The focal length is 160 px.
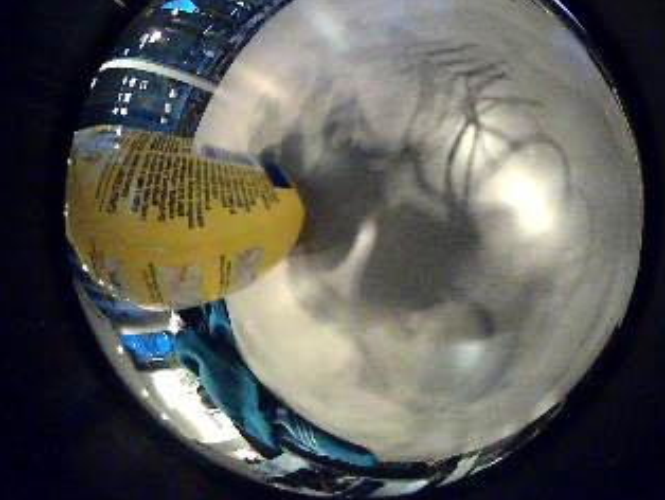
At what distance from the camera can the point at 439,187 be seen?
0.171 ft

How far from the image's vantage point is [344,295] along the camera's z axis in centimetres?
8.7

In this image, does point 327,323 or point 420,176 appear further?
point 327,323

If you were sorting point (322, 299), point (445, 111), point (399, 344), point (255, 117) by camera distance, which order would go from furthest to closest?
point (255, 117)
point (322, 299)
point (399, 344)
point (445, 111)

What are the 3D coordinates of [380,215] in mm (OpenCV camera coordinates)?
(21, -15, 69)

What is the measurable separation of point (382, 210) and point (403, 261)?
0.025 m

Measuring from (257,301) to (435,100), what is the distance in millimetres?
193

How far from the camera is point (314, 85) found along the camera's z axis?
0.077 metres

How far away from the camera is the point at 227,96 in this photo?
0.609 feet

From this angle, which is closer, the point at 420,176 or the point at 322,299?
the point at 420,176

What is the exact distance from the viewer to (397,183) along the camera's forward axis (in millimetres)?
62

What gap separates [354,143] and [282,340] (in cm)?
15.6

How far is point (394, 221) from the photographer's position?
0.065 m

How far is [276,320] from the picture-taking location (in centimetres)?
12.9

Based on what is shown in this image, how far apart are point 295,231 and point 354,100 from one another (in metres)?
0.082

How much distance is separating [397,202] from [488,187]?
0.040 meters

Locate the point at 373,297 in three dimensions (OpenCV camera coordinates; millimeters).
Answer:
(19, 24, 77)

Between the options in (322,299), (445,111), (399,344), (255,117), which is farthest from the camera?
(255,117)

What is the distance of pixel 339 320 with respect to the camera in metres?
0.092

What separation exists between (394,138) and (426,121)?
1.7 cm

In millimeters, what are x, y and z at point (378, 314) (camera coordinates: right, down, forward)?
(22, 33, 78)

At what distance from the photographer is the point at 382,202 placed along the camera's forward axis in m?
0.067

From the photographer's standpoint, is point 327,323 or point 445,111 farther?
point 327,323
